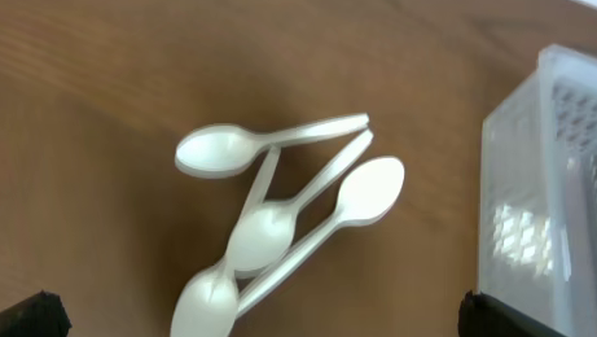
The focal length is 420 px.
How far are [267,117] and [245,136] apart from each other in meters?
0.032

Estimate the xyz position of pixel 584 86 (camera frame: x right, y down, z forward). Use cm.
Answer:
(22.2, -6.4, 35.0)

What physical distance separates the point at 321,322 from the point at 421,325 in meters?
0.074

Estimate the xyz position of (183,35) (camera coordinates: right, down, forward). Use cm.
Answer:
(-10.1, -11.5, 35.7)

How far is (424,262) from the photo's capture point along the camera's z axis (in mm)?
330

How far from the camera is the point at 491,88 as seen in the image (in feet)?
1.409

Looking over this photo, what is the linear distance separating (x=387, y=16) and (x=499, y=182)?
19.8cm

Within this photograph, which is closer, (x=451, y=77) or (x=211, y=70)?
(x=211, y=70)

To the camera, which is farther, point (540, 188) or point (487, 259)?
point (487, 259)

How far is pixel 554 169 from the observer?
28.8 centimetres

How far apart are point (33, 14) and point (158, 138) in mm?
154

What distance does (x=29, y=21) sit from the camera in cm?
32.2

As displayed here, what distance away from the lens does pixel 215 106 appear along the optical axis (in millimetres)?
336

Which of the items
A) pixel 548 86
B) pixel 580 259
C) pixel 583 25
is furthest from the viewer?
pixel 583 25

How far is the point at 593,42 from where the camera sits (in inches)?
19.87

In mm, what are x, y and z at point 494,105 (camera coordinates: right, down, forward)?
(185, -60, 421)

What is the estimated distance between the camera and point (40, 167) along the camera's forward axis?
0.278 metres

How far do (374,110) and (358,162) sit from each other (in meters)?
0.057

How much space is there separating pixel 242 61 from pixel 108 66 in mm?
112

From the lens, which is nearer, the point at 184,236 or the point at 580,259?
the point at 184,236

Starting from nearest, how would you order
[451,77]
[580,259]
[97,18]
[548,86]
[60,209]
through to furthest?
[60,209], [548,86], [97,18], [580,259], [451,77]

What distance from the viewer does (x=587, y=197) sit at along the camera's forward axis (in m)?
0.393

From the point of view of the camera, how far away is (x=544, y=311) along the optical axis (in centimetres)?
25.3
